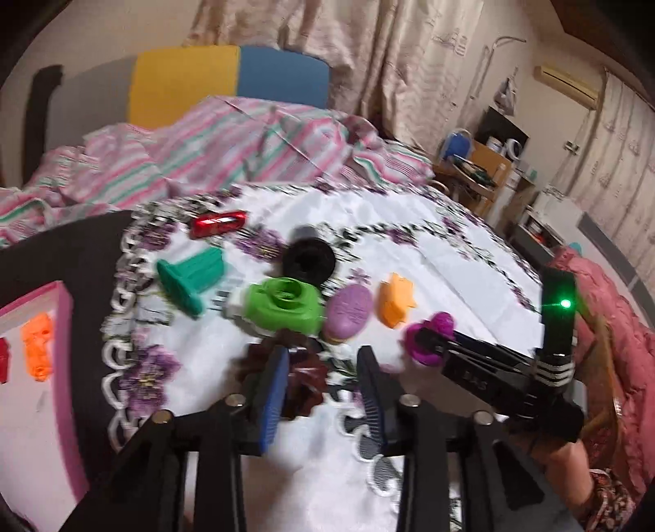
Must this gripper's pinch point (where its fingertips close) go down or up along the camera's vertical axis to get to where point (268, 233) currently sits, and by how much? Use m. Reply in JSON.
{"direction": "up", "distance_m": 0.105}

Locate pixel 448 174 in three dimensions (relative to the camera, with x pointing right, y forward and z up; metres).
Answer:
(0.635, 1.058, 0.563)

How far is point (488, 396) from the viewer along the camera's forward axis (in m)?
0.126

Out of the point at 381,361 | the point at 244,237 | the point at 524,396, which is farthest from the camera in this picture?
the point at 244,237

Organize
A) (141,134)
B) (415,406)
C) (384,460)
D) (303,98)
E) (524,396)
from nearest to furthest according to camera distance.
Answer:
(415,406), (524,396), (384,460), (141,134), (303,98)

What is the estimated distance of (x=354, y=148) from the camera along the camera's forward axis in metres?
0.552

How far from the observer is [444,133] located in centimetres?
139.4

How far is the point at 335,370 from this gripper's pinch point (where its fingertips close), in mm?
82

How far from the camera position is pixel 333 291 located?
27.7 cm

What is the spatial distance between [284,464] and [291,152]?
582 mm

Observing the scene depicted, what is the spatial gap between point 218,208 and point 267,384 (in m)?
0.320

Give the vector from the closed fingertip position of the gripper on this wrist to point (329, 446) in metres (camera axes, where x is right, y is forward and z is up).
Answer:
(0.005, 0.022, -0.079)

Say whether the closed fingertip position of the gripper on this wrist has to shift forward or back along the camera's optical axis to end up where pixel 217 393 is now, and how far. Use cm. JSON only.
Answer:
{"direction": "forward", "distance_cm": 3.1}

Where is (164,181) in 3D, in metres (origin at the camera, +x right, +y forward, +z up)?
(-0.354, 0.448, 0.235)

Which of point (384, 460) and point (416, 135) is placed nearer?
point (384, 460)

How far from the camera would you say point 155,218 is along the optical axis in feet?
0.949

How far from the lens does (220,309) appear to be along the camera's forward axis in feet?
0.709

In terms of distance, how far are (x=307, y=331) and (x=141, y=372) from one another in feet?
0.471

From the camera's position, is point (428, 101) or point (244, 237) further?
point (428, 101)

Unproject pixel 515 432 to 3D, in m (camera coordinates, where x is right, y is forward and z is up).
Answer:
(0.130, 0.109, -0.098)

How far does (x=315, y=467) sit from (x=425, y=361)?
0.145 metres

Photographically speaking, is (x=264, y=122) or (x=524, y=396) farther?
(x=264, y=122)

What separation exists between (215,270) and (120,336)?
0.369 feet

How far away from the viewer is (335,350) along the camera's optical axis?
218mm

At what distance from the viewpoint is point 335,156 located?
1.803 feet

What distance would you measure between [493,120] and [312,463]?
8.741 ft

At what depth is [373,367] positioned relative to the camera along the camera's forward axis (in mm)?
98
